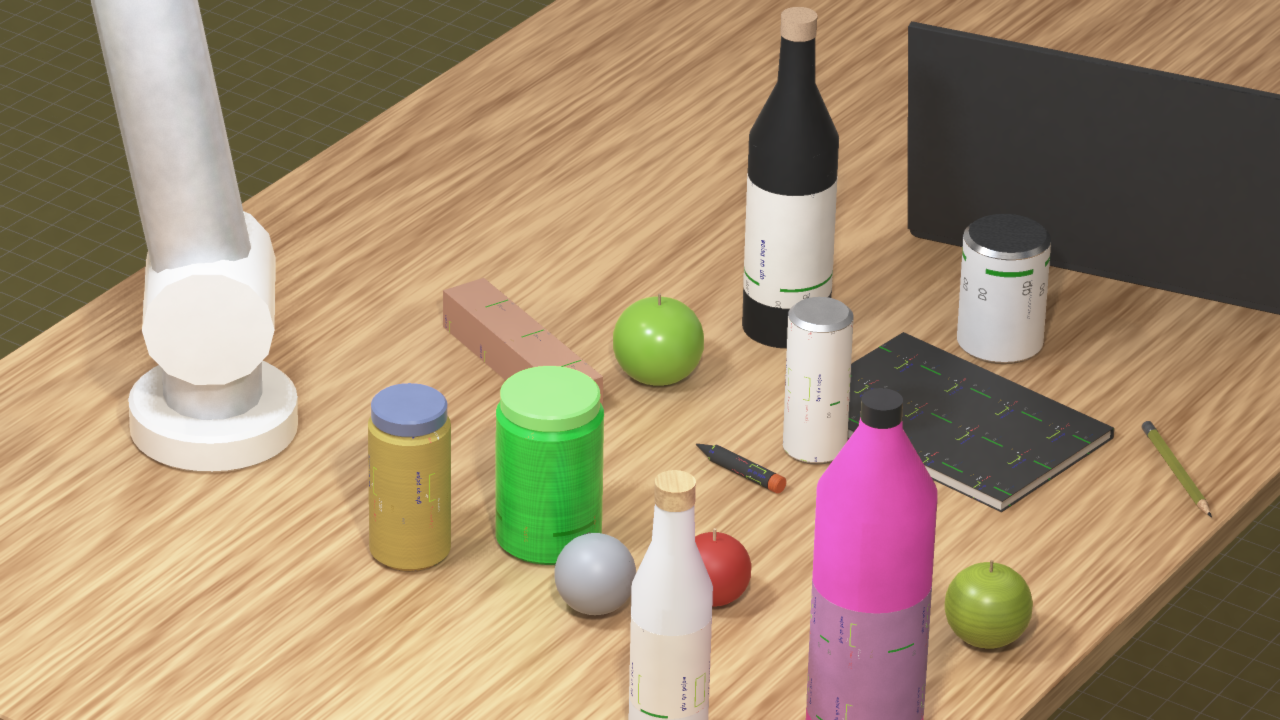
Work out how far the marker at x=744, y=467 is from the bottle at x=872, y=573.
My estimate is 0.46 meters.

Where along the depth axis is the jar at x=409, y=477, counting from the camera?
Looks like 3.68 meters.

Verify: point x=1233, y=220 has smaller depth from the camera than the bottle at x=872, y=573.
No

